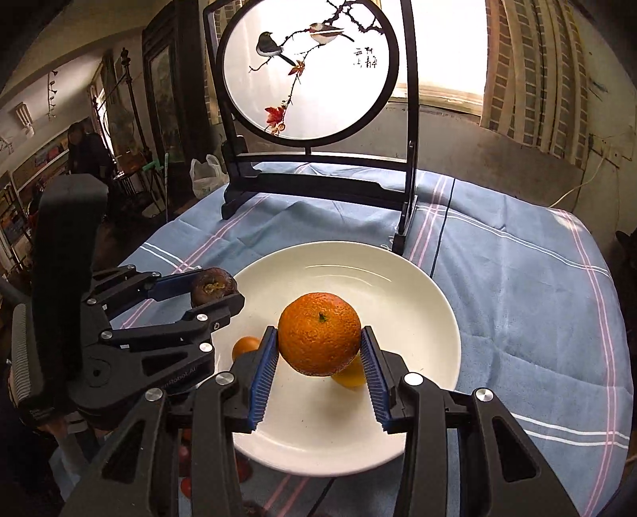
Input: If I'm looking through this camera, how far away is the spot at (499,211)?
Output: approx. 38.3 cm
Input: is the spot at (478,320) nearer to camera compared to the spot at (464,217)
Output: yep
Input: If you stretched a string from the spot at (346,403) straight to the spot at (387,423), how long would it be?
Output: approx. 14.7 cm
